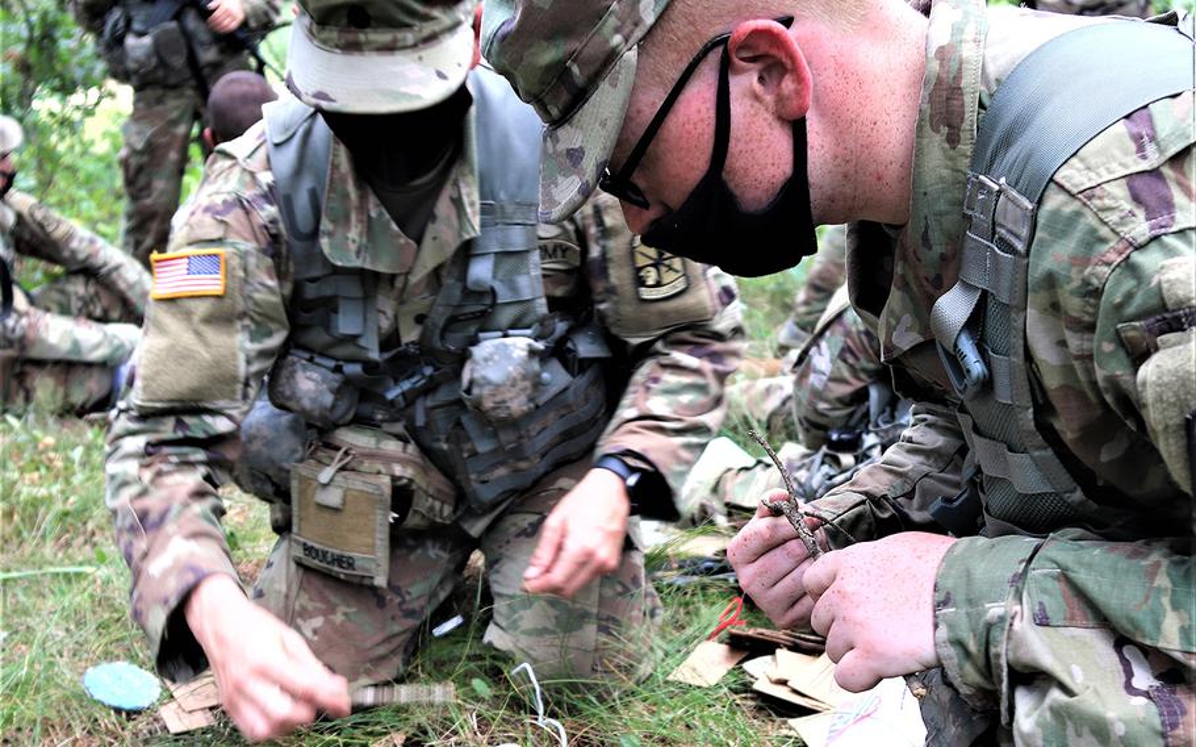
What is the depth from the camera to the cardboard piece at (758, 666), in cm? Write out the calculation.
Edges: (742, 668), (775, 663)
Real span parallel to the image plane ≈ 9.2 cm
Apparent span = √((775 - 742)² + (668 - 663)²) = 33 px
Focal length ≈ 1150 px
Distance from the camera = focal length · real span / apparent span = 1150 · 9.2 / 33 = 320.6 cm
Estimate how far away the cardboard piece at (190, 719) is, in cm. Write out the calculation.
Edges: (161, 721), (209, 709)
Real span parallel to the image plane ≈ 12.8 cm
Apparent span = √((209 - 161)² + (721 - 709)²) = 49 px
Distance from the camera = focal length · real span / apparent span = 1150 · 12.8 / 49 = 300.4 cm
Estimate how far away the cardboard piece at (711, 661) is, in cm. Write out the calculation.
Edges: (667, 678), (746, 652)
Real span parallel to the image plane ≈ 22.8 cm
Apparent span = √((746 - 667)² + (678 - 652)²) = 83 px
Distance from the camera = focal length · real span / apparent span = 1150 · 22.8 / 83 = 315.9 cm
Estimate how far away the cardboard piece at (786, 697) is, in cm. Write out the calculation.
Edges: (753, 682), (827, 710)
Real span parallel to the image plane ≈ 20.5 cm
Apparent span = √((827 - 753)² + (710 - 682)²) = 79 px
Distance from the camera = focal length · real span / apparent span = 1150 · 20.5 / 79 = 298.4 cm
